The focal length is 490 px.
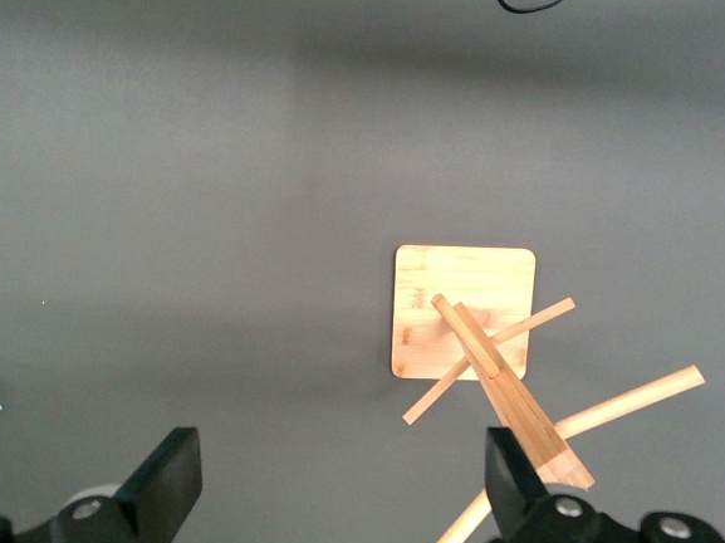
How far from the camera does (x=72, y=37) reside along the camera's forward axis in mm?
544

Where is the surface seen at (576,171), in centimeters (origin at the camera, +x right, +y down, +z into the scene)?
(24.5, -11.5, 55.4)

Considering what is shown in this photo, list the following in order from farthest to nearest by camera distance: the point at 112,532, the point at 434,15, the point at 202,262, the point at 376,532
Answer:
the point at 376,532 > the point at 202,262 > the point at 434,15 > the point at 112,532

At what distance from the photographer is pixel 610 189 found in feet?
1.826

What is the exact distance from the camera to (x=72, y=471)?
24.56 inches

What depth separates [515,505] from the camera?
0.386ft

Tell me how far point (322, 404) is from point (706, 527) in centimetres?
53.4

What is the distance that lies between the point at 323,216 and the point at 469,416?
0.997 ft

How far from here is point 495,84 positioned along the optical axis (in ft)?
1.779

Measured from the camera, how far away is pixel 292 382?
59.9 cm

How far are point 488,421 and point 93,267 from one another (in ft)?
1.696

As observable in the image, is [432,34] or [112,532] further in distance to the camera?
[432,34]

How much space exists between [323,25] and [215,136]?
0.173 meters

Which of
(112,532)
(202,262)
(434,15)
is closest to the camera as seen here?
(112,532)

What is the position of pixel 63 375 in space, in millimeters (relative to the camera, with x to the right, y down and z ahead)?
(-374, 130, 604)

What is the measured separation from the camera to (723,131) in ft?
1.785

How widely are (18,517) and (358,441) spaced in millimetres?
461

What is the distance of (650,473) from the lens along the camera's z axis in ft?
2.002

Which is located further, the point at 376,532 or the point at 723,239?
the point at 376,532

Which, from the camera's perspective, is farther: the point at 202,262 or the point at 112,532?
the point at 202,262

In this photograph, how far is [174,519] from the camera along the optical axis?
0.132 metres

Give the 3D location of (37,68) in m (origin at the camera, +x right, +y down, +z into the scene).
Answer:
(-0.370, -0.230, 0.549)

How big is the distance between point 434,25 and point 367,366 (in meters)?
0.399
